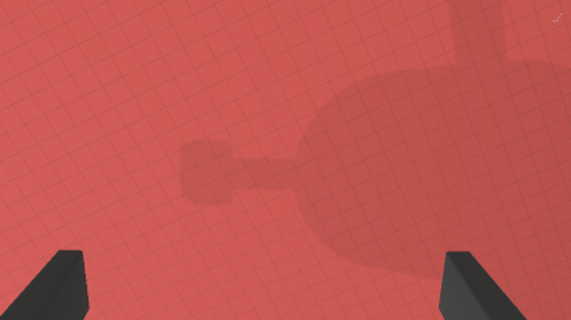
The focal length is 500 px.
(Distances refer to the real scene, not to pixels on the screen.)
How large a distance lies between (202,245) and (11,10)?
0.356 feet

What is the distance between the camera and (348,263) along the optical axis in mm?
201

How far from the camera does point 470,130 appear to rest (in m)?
0.18

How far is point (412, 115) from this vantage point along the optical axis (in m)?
0.18

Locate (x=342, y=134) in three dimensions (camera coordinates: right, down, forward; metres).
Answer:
(0.021, -0.010, 0.184)

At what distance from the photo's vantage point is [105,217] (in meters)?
0.19

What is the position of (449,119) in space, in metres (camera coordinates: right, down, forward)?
(0.060, -0.015, 0.182)

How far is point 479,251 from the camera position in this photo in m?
0.20

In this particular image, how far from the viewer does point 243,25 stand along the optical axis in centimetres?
17.0

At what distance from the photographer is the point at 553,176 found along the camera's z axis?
0.19m

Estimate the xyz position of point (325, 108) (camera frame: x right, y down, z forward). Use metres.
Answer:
(0.014, -0.019, 0.180)

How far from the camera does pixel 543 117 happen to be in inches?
7.19

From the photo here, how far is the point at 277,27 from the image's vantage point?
0.560ft
